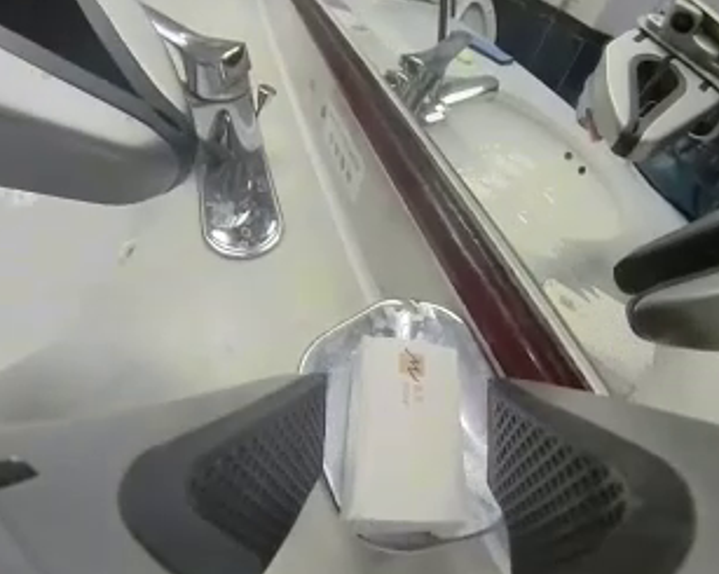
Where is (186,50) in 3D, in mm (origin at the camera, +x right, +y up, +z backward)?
(-154, 187, -240)

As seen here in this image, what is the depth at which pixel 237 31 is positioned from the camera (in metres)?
0.50

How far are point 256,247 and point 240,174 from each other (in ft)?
0.28

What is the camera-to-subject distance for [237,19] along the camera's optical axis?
0.53 meters

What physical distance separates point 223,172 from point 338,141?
117 mm

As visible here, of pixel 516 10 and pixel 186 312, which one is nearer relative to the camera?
pixel 186 312

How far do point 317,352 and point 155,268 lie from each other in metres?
0.17

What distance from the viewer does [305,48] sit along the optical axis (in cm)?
33.6

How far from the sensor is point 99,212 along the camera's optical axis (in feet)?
0.90

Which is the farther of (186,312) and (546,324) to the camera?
(186,312)

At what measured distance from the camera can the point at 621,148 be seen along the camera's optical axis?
16.5cm

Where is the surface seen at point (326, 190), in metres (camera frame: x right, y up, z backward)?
(-0.033, 0.091, -0.331)

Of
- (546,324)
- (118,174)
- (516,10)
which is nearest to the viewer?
(118,174)

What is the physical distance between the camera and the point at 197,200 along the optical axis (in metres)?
0.30

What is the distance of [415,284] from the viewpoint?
20.9cm

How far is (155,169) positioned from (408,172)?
0.14 metres

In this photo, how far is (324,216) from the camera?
1.043ft
